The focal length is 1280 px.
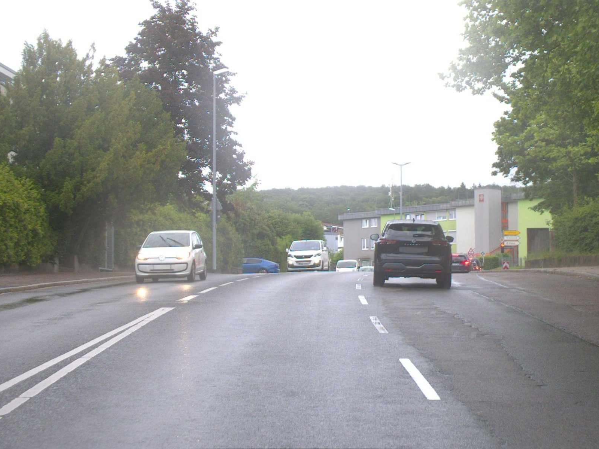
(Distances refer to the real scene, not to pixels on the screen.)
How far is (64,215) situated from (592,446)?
1479 inches

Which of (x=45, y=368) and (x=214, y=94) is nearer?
(x=45, y=368)

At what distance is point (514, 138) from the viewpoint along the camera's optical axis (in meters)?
51.9

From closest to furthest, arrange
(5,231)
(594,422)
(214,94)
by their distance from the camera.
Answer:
1. (594,422)
2. (5,231)
3. (214,94)

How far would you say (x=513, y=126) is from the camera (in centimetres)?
5872

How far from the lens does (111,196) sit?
160ft

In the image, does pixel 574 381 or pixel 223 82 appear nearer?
pixel 574 381

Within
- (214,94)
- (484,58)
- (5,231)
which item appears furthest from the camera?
(214,94)

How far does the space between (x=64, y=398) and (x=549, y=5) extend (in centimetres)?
1523

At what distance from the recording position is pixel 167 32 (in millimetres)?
70108

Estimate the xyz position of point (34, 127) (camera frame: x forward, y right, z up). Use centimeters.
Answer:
(4259, -881, 320)

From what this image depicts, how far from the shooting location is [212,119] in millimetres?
68986

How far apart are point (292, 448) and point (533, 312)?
13.3 metres

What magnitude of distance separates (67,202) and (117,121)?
340 centimetres

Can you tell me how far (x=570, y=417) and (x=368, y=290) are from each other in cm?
1638

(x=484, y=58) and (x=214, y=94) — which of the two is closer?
(x=484, y=58)

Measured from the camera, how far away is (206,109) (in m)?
68.1

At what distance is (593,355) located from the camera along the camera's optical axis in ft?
45.9

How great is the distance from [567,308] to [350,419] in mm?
12881

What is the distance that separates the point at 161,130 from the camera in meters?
47.9

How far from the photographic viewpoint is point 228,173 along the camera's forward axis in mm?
70210

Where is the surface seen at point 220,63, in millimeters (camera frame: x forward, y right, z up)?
(72497, -4482, 9035)

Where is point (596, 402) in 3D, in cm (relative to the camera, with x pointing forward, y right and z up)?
(1022, 236, -141)
